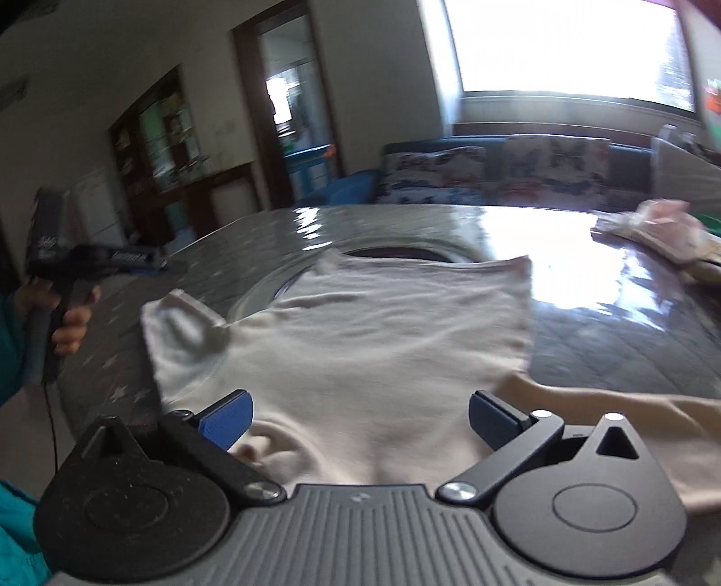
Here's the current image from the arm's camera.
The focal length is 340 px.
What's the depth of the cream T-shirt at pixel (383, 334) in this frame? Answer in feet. Estimated at 1.0 ft.
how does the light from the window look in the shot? very bright and blown out
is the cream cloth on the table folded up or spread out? it's spread out, with some wrinkles.
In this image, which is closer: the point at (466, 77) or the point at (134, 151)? Closer: the point at (466, 77)
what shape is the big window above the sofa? roughly rectangular
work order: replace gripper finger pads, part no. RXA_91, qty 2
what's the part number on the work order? RXA_91
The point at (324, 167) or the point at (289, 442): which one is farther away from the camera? That's the point at (324, 167).
